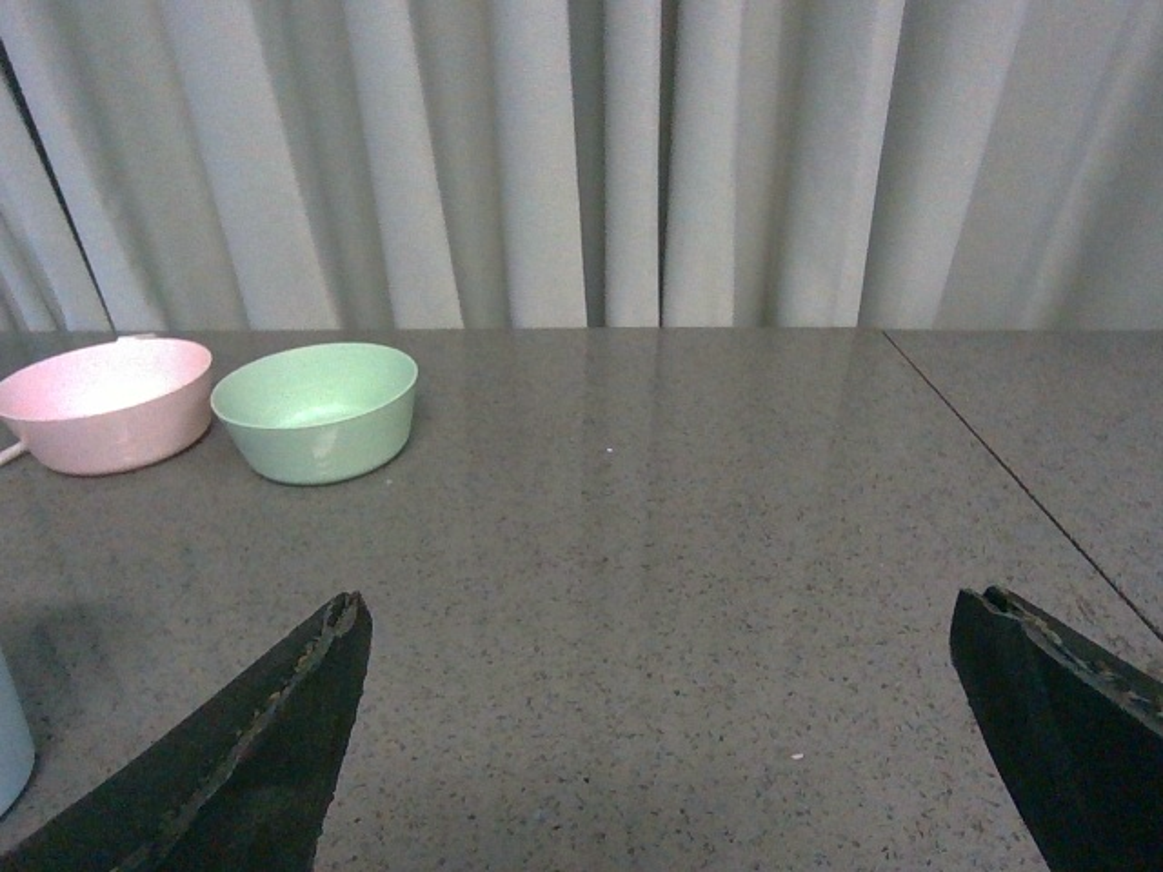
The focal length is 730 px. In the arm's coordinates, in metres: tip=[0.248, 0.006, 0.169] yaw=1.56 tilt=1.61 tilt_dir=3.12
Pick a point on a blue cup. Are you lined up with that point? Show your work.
Blue cup: at (9, 736)
Going straight down, the gripper lands: below the image
Error right in the image ≈ -0.212 m
Error up in the image ≈ 0.096 m
Image right, in the arm's axes = (cos(yaw), sin(yaw)) = (cos(1.56), sin(1.56)) = (0.011, 1.000)
Image up, in the arm's axes = (-sin(yaw), cos(yaw)) = (-1.000, 0.011)
Move = error right × image right + error up × image up = -0.212 × (0.011, 1.000) + 0.096 × (-1.000, 0.011) = (-0.098, -0.211) m
New position = tip + move = (0.248, 0.006) + (-0.098, -0.211) = (0.150, -0.205) m
Length of the move = √((-0.098)² + (-0.211)²) = 0.233 m
Lined up (within 0.02 m)? 0.233 ≥ 0.02, so no
